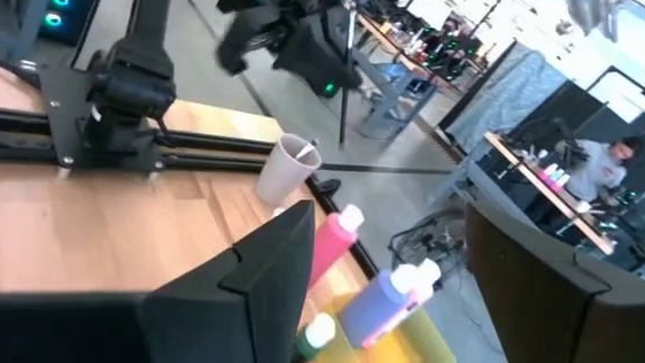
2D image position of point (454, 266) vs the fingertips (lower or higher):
Lower.
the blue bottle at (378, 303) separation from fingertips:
38.0cm.
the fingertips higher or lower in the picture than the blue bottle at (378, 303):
Higher.
